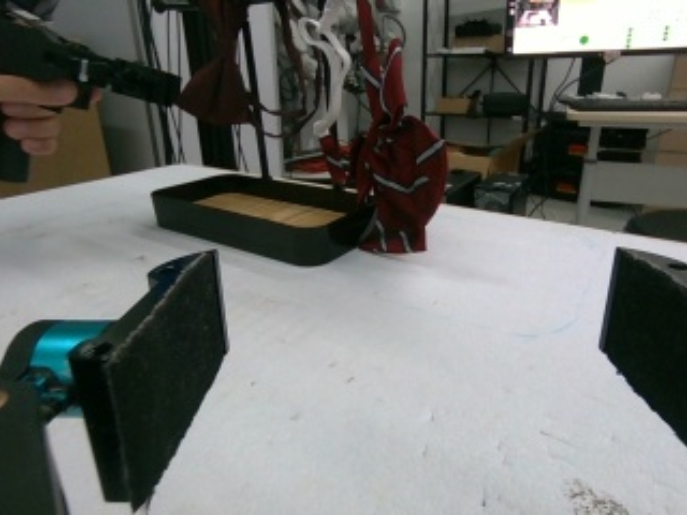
**Find the real distance, not the image one, between the point at <151, 162> and the wooden floor located at <254, 219>. Report lengths in cm. Round it.**
199 centimeters

**At what distance from the camera does the point at <497, 314> appear in cm? Round it.**
26 centimeters

**Hey, which is nearer the camera, the point at <387, 76> or the wooden floor located at <254, 219>?**
the point at <387, 76>

